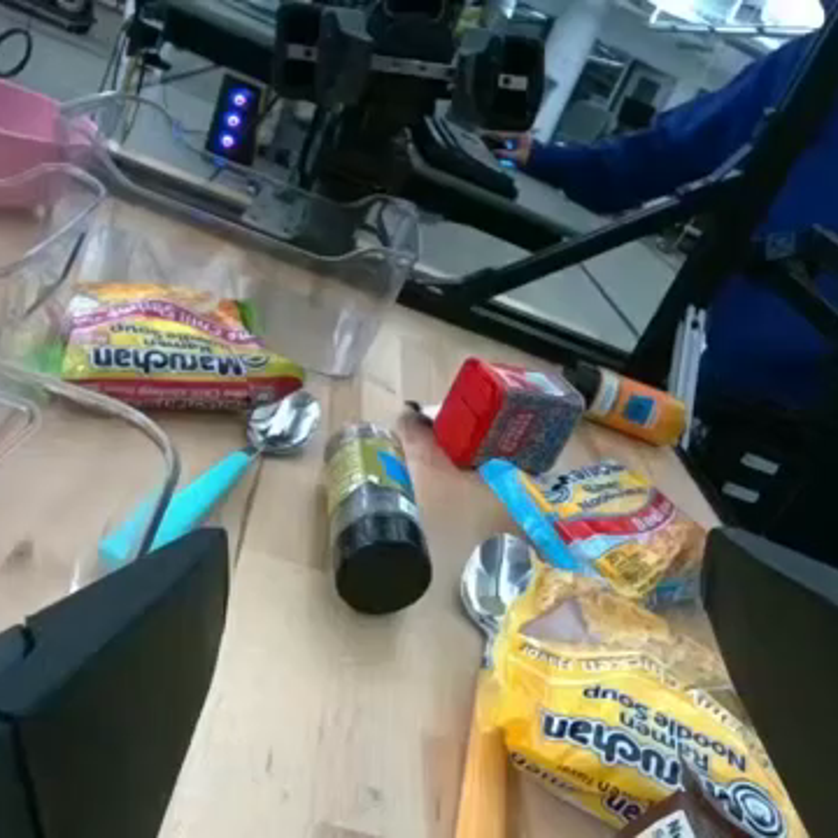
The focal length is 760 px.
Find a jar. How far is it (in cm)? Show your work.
Pixel: (375, 513)
Opposite edges: (330, 524), (418, 512)
Span in pixels = √((418 - 330)² + (524 - 512)²) = 89 px
Real span ≈ 4.1 cm
Depth = focal length × real span / span in pixels = 760 × 4.1 / 89 = 35.0 cm
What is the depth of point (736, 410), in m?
0.830
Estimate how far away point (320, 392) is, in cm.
52.3
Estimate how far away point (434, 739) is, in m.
0.301
